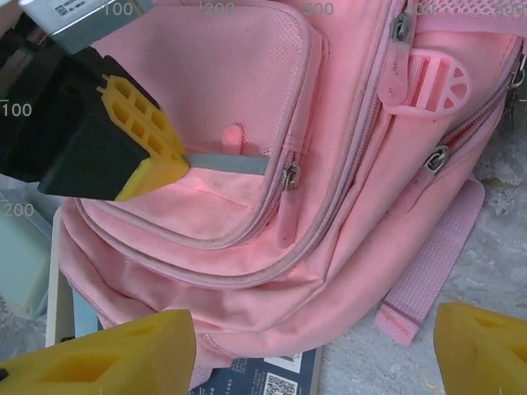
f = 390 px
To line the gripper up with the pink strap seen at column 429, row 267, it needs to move 7.1 cm right.
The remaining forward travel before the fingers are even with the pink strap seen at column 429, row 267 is 12.2 cm.
